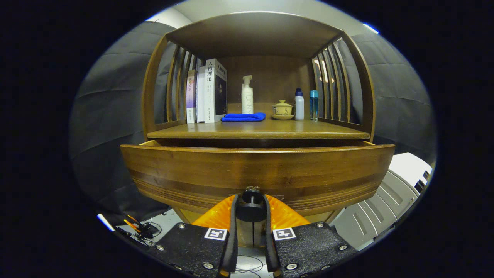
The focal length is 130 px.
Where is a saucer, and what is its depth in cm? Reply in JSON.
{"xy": [280, 117], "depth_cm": 42.7}
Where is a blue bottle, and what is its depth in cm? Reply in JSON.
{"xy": [314, 95], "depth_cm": 41.0}
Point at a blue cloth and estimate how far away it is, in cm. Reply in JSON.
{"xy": [256, 117], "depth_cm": 39.6}
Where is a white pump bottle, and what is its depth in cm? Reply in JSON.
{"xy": [247, 95], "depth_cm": 42.5}
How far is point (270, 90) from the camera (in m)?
0.51
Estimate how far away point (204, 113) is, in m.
0.40
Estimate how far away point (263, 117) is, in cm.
41.7
